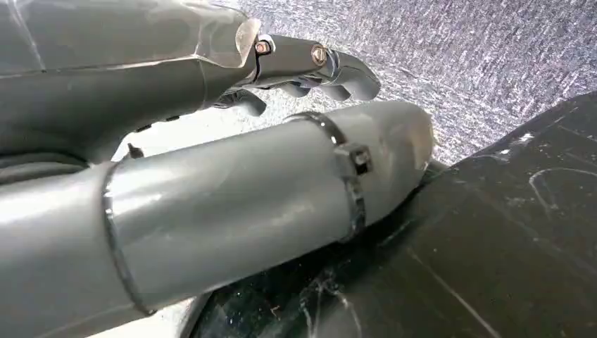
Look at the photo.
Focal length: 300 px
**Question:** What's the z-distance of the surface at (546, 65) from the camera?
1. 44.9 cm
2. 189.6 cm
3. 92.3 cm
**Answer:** 1

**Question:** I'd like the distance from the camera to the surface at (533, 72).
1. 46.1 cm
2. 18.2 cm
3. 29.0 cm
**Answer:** 1

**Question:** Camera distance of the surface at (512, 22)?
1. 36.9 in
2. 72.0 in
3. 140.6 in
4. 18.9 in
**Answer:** 4

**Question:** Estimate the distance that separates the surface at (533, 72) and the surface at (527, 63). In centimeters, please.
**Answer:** 1.7 cm

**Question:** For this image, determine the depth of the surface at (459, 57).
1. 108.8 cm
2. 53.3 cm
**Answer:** 2

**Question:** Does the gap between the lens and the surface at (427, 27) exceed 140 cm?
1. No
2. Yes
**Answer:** 1

